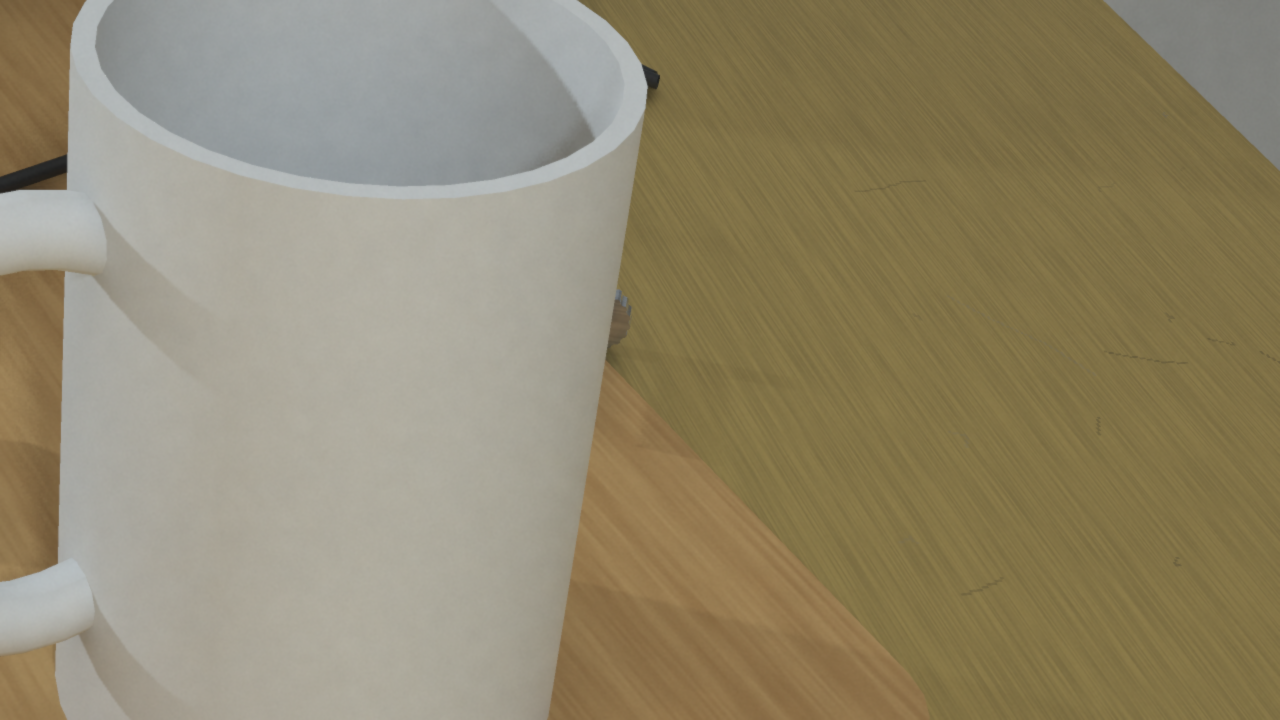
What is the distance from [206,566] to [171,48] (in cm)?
7.2

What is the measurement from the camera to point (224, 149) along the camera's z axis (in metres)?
0.366

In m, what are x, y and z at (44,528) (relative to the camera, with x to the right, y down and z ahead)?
(-0.093, 0.026, 0.402)

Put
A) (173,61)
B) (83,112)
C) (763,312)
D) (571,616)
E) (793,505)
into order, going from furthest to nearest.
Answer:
1. (763,312)
2. (793,505)
3. (571,616)
4. (173,61)
5. (83,112)

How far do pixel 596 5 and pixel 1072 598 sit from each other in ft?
0.731

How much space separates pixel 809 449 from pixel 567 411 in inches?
4.83

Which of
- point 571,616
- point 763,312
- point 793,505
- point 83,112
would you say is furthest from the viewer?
point 763,312

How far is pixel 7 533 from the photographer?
0.399 m

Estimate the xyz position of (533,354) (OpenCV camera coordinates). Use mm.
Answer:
(-13, -1, 322)

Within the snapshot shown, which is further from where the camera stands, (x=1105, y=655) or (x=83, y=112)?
(x=1105, y=655)

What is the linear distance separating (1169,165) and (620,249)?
0.260 meters

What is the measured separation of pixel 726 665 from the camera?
0.397m

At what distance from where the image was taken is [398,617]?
334 millimetres

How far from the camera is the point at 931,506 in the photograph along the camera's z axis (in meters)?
0.442

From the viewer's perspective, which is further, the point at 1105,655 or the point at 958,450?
the point at 958,450

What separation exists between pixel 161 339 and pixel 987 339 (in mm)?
216

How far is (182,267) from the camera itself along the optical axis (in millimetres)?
308

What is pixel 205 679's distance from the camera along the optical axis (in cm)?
33.9

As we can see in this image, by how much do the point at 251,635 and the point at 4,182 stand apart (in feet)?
0.586

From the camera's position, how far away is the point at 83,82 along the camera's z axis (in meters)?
0.312

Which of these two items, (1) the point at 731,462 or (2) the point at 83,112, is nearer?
(2) the point at 83,112

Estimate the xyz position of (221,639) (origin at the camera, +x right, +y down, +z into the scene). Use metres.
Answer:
(-0.055, 0.036, 0.334)

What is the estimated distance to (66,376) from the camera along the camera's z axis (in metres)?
0.340
